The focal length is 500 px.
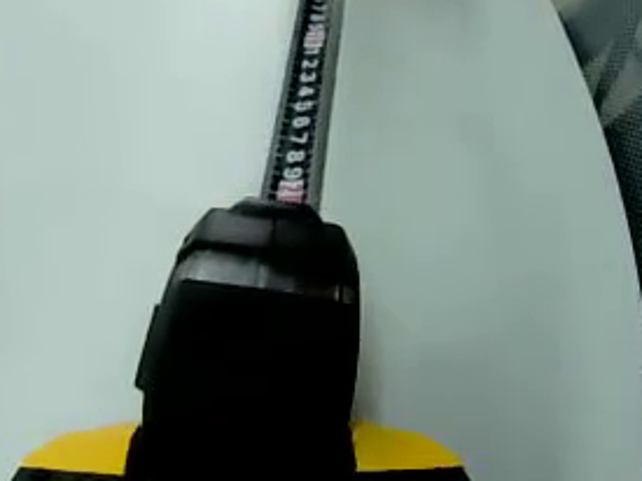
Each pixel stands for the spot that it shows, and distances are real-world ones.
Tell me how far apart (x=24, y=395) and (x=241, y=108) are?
0.165 m

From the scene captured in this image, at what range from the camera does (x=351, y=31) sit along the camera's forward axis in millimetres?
278

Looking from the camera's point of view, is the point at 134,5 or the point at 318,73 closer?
the point at 318,73

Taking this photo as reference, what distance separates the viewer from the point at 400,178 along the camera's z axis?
0.229 metres

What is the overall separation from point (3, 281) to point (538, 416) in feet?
0.753

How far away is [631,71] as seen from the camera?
322mm

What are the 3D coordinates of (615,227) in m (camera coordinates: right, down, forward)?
(0.162, -0.004, 0.237)

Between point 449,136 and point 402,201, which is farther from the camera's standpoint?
point 449,136

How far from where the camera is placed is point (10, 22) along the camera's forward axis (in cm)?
24.9

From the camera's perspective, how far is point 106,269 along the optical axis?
185 mm

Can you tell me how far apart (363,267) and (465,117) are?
11.1 centimetres

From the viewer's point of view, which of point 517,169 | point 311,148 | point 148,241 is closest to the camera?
point 148,241

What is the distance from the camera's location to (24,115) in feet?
0.707

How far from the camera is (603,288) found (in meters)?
0.218

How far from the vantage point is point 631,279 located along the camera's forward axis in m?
0.223

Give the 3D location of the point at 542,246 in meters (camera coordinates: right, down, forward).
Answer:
(0.108, 0.005, 0.224)

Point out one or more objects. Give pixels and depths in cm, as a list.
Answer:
- black tape-measure case (250,360): 9.0 cm
- dark numbered blade (306,75): 24.0 cm

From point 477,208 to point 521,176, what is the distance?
1.50 inches
